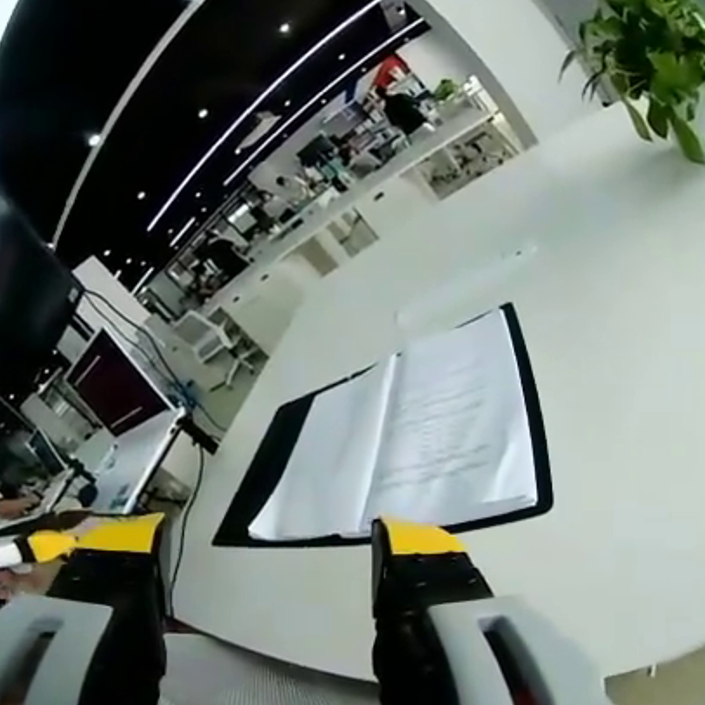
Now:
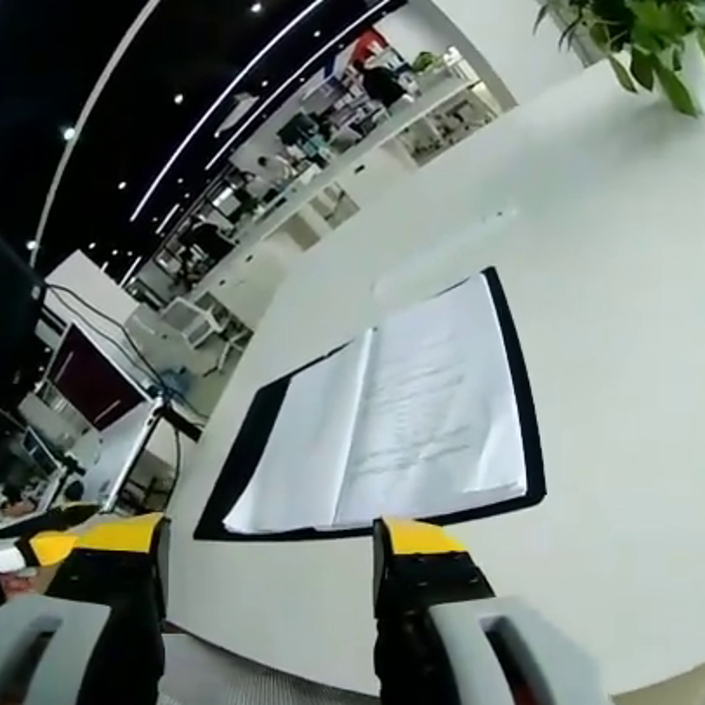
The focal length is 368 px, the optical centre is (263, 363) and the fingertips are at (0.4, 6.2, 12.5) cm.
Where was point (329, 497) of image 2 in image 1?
[354, 507]
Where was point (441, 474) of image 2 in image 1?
[463, 487]
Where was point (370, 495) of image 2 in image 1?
[395, 506]
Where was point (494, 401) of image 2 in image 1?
[510, 423]
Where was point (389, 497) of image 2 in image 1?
[414, 508]
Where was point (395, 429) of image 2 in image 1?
[419, 447]
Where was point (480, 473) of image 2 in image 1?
[497, 486]
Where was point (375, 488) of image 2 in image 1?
[400, 500]
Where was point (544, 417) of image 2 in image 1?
[553, 438]
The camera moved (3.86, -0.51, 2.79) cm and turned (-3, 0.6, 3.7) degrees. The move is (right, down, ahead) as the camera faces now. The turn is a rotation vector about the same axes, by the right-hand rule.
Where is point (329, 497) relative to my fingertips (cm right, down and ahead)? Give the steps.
In image 1: (354, 507)
Lens distortion: too large to triangulate
Depth by eye: about 35.5 cm
Right of the camera: about 6.7 cm
Down from the camera: about 13.7 cm
From the fingertips = (right, down, depth) - fingertips = (6.7, 13.7, 35.5) - (0.4, 6.2, 12.5) = (6.3, 7.5, 23.0) cm
If I closed now, would that point be between the fingertips? no
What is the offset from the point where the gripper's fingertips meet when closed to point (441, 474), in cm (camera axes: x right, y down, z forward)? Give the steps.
In image 1: (463, 487)
Lens distortion: too large to triangulate
Depth by eye: about 26.6 cm
Right of the camera: about 14.6 cm
Down from the camera: about 9.1 cm
From the fingertips = (right, down, depth) - fingertips = (14.6, 9.1, 26.6) - (0.4, 6.2, 12.5) = (14.2, 2.9, 14.1) cm
If I closed now, would that point be between the fingertips? no
